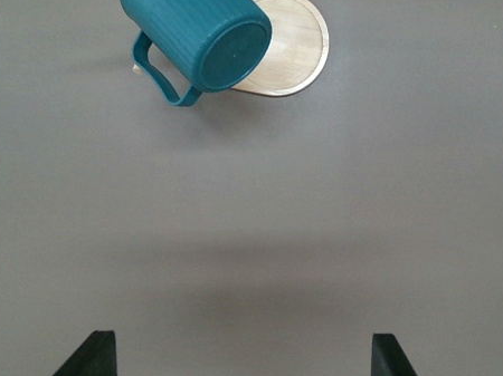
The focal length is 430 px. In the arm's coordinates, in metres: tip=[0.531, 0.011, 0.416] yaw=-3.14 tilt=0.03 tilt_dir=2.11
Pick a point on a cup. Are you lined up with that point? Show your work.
Cup: at (197, 26)
Spot straight below the gripper: (261, 188)
Gap right in the image: about -0.038 m
Gap up in the image: about 0.152 m
Image right, in the arm's axes = (cos(yaw), sin(yaw)) = (cos(-3.14), sin(-3.14)) = (-1.000, -0.002)
Image up, in the arm's axes = (-sin(yaw), cos(yaw)) = (0.002, -1.000)
Move = gap right * image right + gap up * image up = -0.038 * (-1.000, -0.002) + 0.152 * (0.002, -1.000) = (0.038, -0.152) m
New position = tip + move = (0.531, 0.011) + (0.038, -0.152) = (0.569, -0.141) m
Distance to move = sqrt(0.038^2 + (-0.152)^2) = 0.157 m
Lined up (within 0.02 m)? 0.157 >= 0.02, so no
